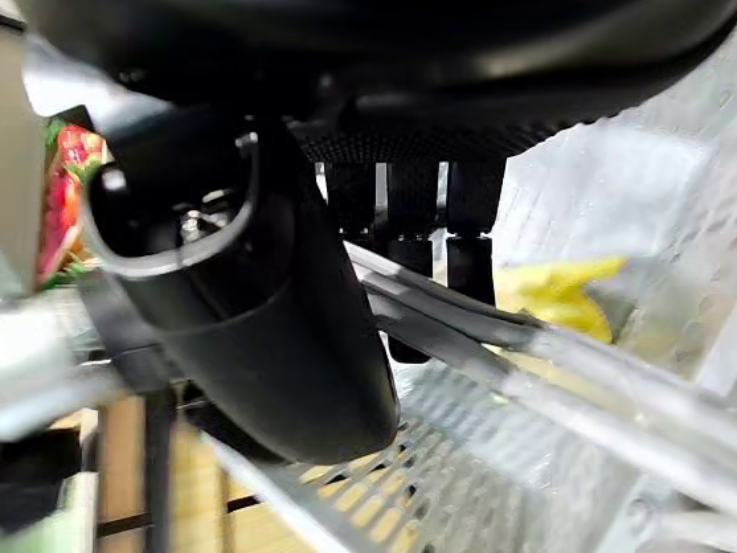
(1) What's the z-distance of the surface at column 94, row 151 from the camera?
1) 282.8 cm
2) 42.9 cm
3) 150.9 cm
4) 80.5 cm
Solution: 4) 80.5 cm
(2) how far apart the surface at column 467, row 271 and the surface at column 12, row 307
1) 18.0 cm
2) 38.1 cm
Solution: 1) 18.0 cm
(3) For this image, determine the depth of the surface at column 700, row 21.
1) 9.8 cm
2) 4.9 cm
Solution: 2) 4.9 cm
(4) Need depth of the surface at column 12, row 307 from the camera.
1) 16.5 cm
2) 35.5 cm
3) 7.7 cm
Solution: 1) 16.5 cm
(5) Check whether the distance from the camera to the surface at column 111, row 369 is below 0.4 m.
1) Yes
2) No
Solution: 1) Yes
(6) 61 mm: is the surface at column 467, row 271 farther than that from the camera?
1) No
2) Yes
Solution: 2) Yes
